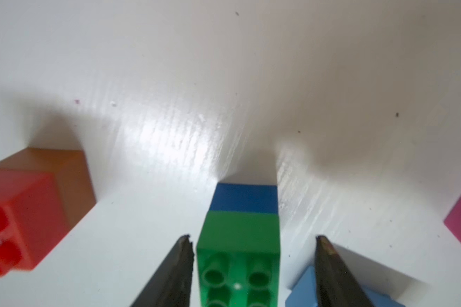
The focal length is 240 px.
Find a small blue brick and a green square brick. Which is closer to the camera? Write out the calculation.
Small blue brick: at (234, 198), depth ≈ 11.0 cm
Green square brick: at (239, 240), depth ≈ 8.8 cm
Compare the depths: 8.8 < 11.0
Closer to the camera: green square brick
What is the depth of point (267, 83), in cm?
10.3
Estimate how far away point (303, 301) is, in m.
0.125
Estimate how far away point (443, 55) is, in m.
0.099
